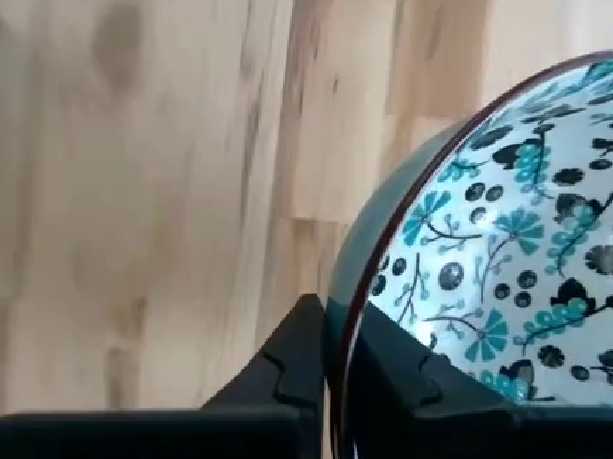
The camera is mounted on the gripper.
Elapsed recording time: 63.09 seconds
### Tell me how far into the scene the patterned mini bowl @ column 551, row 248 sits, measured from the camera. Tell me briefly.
Maybe 13.8 cm.

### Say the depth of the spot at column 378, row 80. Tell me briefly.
Approximately 20.2 cm.

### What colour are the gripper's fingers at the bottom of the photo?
Black

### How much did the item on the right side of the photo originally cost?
The photo does not show what the item originally cost.

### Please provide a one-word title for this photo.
Bowl

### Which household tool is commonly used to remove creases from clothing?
A clothes iron

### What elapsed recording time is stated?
The stated elapsed recording time is 63.09 seconds.

